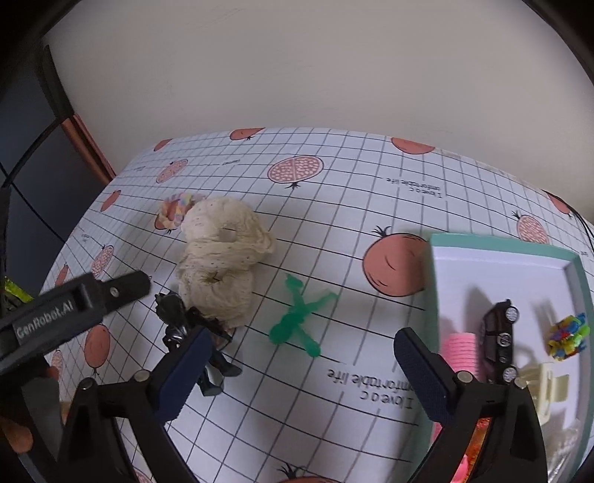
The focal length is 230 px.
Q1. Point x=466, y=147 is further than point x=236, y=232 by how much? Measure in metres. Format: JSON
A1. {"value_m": 0.063}

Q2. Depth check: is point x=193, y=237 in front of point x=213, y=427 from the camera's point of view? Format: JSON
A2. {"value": false}

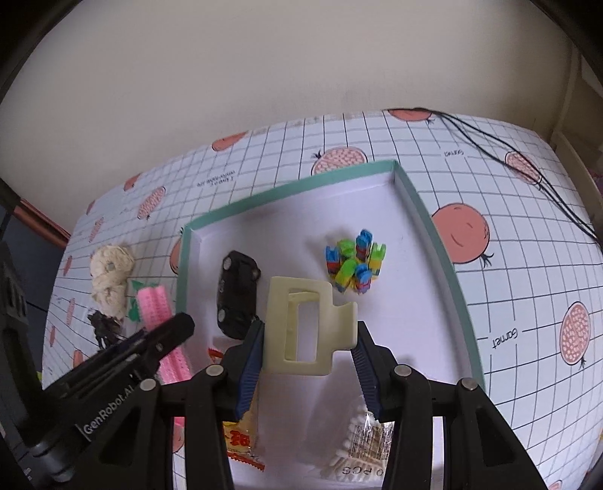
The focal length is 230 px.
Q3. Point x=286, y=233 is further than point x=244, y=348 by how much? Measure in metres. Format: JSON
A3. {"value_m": 0.131}

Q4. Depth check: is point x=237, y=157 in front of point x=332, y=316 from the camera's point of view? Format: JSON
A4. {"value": false}

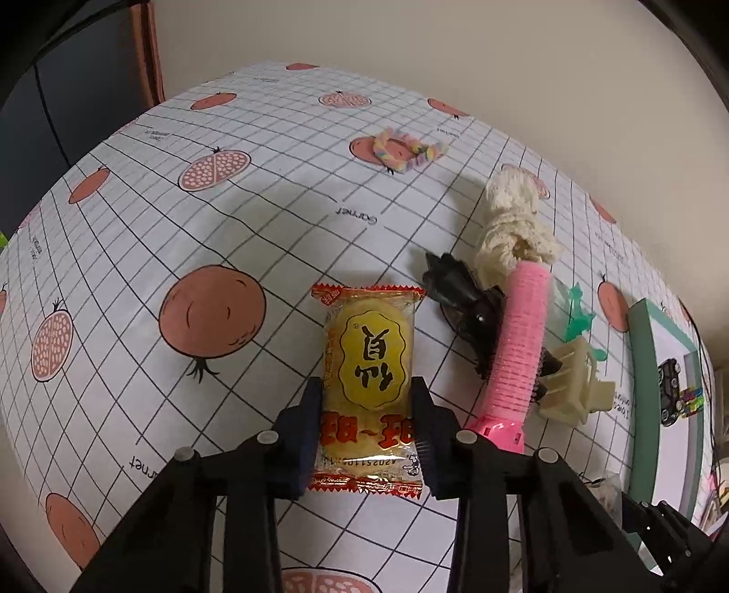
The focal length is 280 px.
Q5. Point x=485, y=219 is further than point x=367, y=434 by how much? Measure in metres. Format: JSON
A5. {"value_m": 0.084}

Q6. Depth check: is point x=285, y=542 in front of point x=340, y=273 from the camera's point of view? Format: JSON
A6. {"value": true}

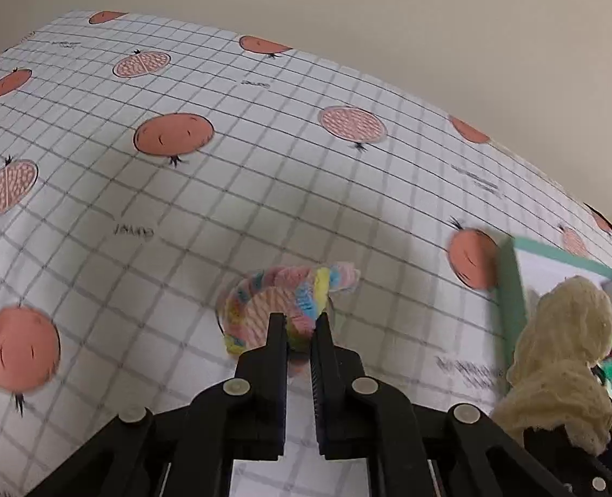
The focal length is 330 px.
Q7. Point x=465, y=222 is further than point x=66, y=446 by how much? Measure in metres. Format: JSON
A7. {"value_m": 0.158}

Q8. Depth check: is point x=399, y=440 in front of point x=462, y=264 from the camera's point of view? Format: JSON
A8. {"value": true}

